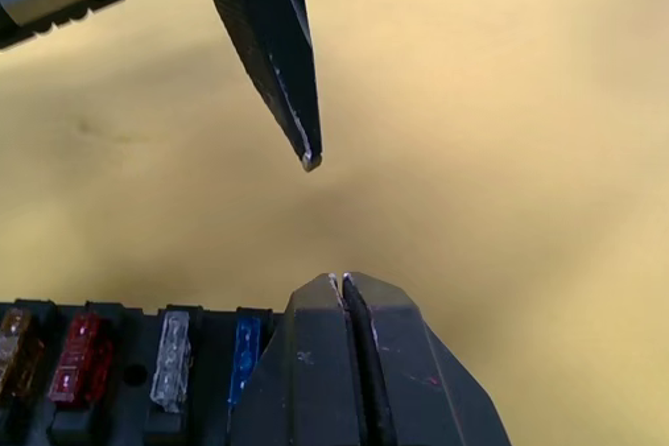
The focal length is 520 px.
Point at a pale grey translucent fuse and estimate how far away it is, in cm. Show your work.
Position in the image: (169, 385)
Edges: (165, 411), (183, 311)
Apparent size = √((183 - 165)² + (411 - 311)²) = 102 px
Actual size ≈ 2.0 cm
Distance = focal length · actual size / apparent size = 520 · 2.0 / 102 = 10.2 cm
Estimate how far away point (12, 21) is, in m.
0.114
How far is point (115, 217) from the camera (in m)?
0.164
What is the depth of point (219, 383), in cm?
10.1
